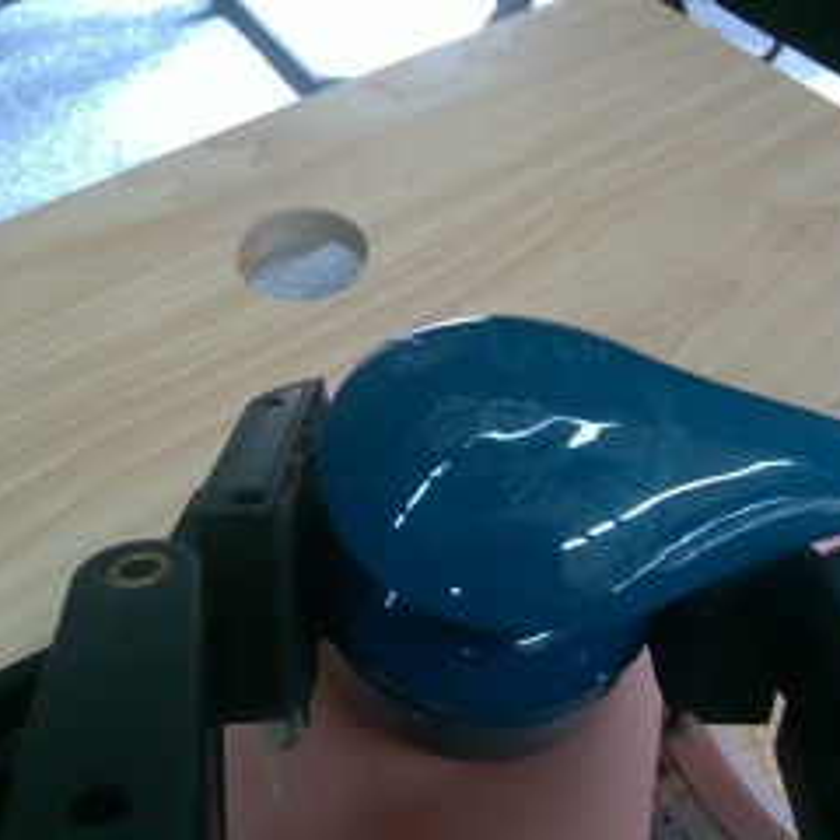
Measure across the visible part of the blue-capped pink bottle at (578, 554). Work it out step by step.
True span ≈ 4.2 cm
Opposite edges: (520, 727), (645, 359)
Span in the image = √((645 - 520)² + (727 - 359)²) = 389 px
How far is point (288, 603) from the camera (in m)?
0.079
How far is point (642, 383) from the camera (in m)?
0.081
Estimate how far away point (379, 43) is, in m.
1.426
